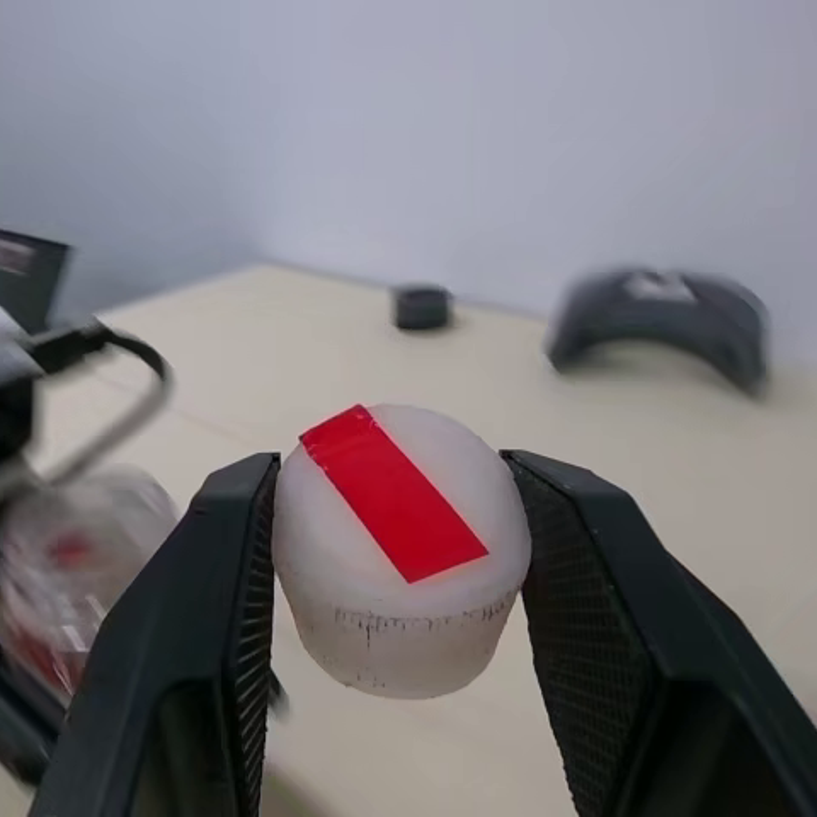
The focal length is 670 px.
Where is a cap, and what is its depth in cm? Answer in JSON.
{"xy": [399, 540], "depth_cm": 8.1}
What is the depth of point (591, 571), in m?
0.07
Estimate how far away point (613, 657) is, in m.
0.06
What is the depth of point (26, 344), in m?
0.18
